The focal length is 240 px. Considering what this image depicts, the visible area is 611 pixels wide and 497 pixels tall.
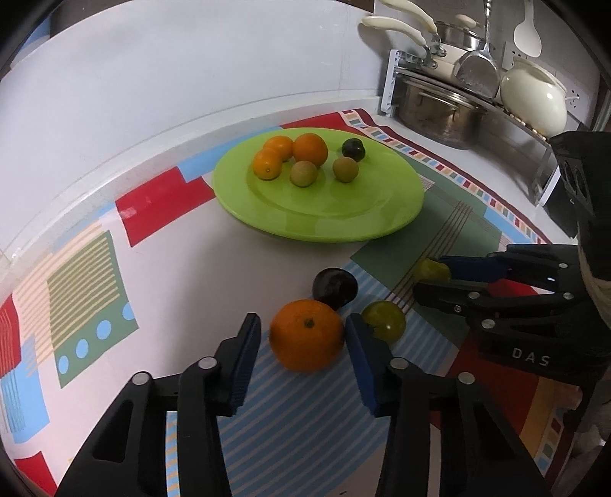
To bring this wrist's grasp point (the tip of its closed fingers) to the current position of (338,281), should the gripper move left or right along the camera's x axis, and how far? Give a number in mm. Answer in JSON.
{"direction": "right", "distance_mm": 21}

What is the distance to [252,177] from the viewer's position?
22.7cm

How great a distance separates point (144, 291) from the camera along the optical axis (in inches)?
5.95

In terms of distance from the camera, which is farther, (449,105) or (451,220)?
(449,105)

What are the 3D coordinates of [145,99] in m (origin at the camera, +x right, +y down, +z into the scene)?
(-0.171, -0.174, 0.167)

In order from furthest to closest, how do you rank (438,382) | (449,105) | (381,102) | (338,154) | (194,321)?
(381,102), (449,105), (338,154), (194,321), (438,382)

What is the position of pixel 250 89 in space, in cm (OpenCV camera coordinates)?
(-7.0, -22.8, 24.9)

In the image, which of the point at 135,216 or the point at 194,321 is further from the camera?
the point at 135,216

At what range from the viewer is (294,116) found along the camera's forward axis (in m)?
0.31

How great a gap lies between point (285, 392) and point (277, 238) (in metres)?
0.12

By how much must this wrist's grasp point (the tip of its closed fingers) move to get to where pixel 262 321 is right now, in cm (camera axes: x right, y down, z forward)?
(-2.5, 0.5, 1.4)

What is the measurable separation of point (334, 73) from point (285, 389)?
447mm

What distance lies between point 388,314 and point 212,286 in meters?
0.12

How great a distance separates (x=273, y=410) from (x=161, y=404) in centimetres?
6.7

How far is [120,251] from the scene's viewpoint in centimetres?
17.5

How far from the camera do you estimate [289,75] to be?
0.27m

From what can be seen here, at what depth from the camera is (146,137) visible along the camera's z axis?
19.8 cm

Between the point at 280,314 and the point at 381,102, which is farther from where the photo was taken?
the point at 381,102

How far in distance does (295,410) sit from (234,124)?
30.7 cm

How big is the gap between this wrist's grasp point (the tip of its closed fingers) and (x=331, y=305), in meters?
0.02

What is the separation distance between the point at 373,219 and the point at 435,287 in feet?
0.26

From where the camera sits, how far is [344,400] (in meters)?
0.11

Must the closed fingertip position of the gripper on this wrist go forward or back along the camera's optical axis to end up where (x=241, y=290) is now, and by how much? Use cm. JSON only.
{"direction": "forward", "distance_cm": 2.7}

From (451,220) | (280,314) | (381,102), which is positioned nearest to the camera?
(280,314)

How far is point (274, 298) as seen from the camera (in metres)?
0.15

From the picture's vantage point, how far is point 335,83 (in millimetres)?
331

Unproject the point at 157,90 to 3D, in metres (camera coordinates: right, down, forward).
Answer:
(-0.160, -0.185, 0.169)
